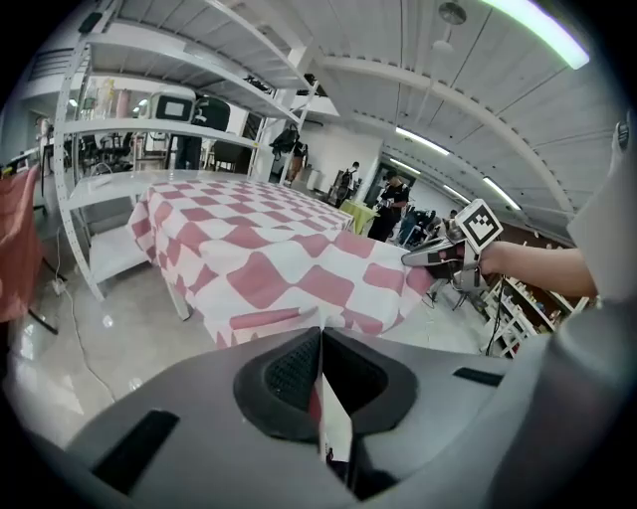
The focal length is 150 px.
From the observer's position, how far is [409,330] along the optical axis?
52.06 inches

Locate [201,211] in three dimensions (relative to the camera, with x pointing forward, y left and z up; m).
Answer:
(0.312, 0.290, 0.103)

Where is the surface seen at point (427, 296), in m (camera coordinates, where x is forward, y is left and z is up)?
(2.084, -1.766, -0.721)

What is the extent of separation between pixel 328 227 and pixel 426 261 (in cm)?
34.7

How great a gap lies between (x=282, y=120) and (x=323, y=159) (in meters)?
3.516

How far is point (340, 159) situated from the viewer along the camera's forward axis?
15.025 ft

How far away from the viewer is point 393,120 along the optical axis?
8.796ft

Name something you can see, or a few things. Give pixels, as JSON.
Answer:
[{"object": "cloth", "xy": [270, 269]}]

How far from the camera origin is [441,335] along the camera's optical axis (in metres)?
1.389

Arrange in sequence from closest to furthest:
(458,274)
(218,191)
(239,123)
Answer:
(458,274) → (218,191) → (239,123)

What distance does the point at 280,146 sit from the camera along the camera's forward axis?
4.589ft

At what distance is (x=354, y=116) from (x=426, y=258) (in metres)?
4.537

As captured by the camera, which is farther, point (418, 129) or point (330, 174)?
point (330, 174)

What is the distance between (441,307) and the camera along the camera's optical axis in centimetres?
195.2

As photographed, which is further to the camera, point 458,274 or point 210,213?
point 210,213

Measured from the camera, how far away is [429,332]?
1377 millimetres

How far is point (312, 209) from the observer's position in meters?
0.681

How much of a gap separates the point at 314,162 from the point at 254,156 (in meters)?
3.706
